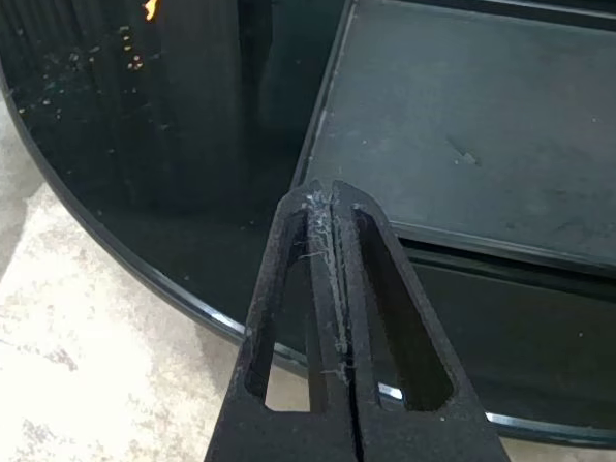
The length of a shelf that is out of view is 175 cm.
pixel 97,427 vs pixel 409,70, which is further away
pixel 97,427
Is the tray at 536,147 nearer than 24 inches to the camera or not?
yes
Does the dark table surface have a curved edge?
Yes, it does.
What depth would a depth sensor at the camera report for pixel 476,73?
19.8 inches
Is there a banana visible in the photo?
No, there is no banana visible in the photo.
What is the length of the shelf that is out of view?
The shelf that is out of view is 175 cm long.
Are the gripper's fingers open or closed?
The gripper's fingers are closed.
